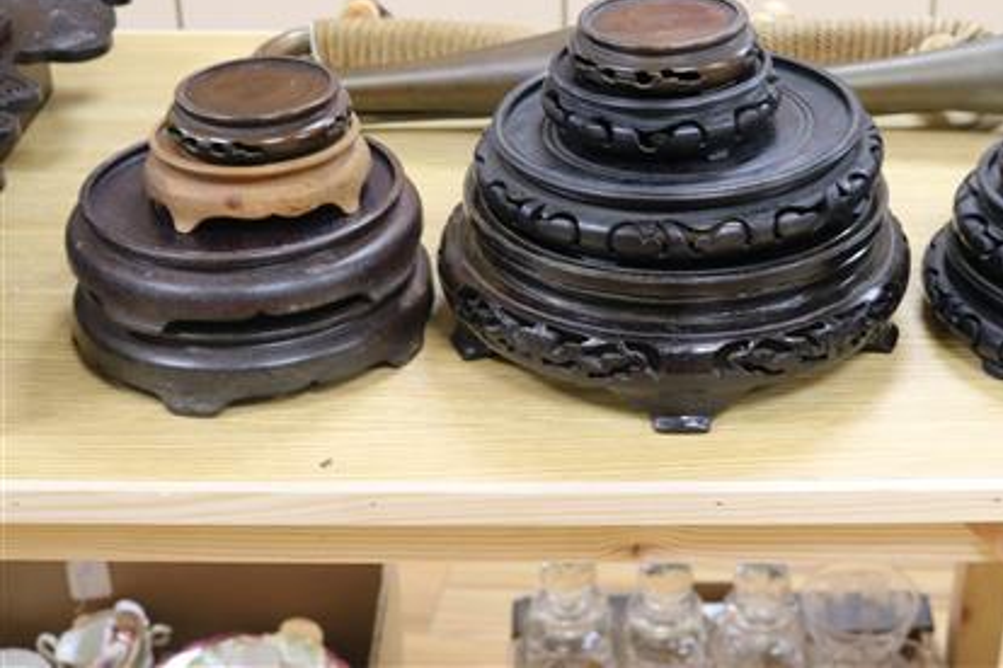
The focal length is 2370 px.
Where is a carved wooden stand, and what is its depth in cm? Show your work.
Pixel: (674, 214)
Opposite edges: (446, 228), (883, 209)
Size in pixels = √((883 − 446)² + (228 − 209)²) = 437 px
True size ≈ 25.0 cm
Depth = focal length × true size ÷ size in pixels = 2370 × 25.0 ÷ 437 = 135.6 cm
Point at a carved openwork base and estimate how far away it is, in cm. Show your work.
Pixel: (674, 325)
Opposite edges: (456, 325), (892, 325)
Size in pixels = 892 − 456 = 436 px
True size ≈ 25.0 cm
Depth = focal length × true size ÷ size in pixels = 2370 × 25.0 ÷ 436 = 135.9 cm
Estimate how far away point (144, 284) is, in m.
1.345
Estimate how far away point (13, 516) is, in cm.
131.5
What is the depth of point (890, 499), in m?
1.330
